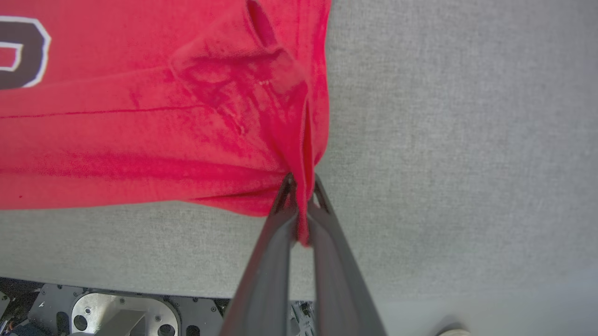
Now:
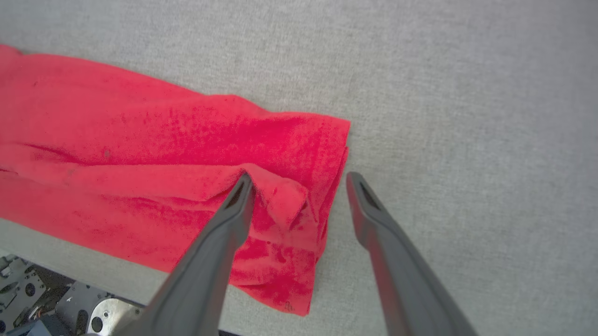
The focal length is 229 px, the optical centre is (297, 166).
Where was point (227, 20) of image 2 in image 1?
out of view
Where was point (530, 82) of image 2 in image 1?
out of view
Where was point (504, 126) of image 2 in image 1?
[497, 26]
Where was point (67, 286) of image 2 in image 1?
[35, 292]
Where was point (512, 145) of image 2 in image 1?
[505, 47]
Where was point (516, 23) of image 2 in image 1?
out of view
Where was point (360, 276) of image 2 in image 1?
[361, 210]
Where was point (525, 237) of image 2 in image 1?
[520, 144]
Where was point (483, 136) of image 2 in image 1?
[477, 39]
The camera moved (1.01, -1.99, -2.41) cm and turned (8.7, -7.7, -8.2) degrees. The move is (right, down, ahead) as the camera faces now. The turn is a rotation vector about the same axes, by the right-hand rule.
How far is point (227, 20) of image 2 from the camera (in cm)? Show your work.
Same point in image 1: out of view, so can't triangulate
Estimated depth ~ 16.7 cm
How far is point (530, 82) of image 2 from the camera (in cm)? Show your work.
Same point in image 1: out of view, so can't triangulate
Estimated depth ~ 15.1 cm
